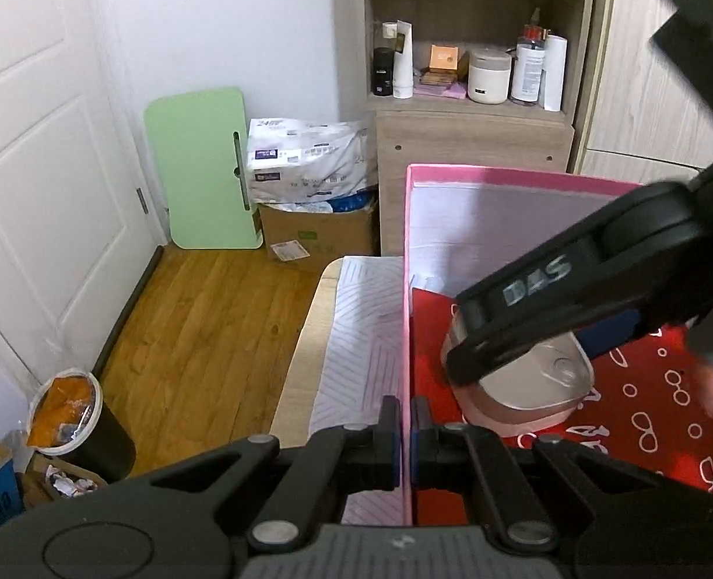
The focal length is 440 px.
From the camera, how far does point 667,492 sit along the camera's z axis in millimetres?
57

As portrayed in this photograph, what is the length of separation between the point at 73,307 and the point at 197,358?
0.430 m

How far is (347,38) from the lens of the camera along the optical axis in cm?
112.1

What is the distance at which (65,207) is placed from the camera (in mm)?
1066

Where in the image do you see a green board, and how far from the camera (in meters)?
(199,167), 1.408 meters

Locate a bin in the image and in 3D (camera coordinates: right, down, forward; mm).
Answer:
(70, 417), at (-657, 280, 806)

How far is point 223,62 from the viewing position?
1205 mm

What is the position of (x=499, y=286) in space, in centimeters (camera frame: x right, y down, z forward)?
(4.7, -0.1, 13.8)

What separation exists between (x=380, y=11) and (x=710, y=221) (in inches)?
44.16

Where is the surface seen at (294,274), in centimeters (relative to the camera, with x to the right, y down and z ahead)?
(-21.0, -5.2, 146.7)

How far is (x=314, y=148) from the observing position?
3.770 ft

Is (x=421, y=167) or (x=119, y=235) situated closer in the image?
(x=421, y=167)

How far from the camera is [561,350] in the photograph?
0.219m

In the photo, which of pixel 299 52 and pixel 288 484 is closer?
pixel 288 484

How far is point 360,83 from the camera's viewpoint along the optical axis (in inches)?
37.62

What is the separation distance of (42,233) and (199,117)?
0.630m

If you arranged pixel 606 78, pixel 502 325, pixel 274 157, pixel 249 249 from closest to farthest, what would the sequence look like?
1. pixel 502 325
2. pixel 606 78
3. pixel 274 157
4. pixel 249 249

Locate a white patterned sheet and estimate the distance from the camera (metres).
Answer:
(355, 353), 0.290 metres

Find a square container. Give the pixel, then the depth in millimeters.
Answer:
(530,388), 206 millimeters

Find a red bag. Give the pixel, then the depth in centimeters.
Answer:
(654, 400), 21.5 centimeters

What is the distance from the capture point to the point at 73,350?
111.0 centimetres

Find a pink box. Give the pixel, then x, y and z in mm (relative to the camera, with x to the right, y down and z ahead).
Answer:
(508, 175), at (90, -70, 247)

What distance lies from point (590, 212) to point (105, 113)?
1469 millimetres
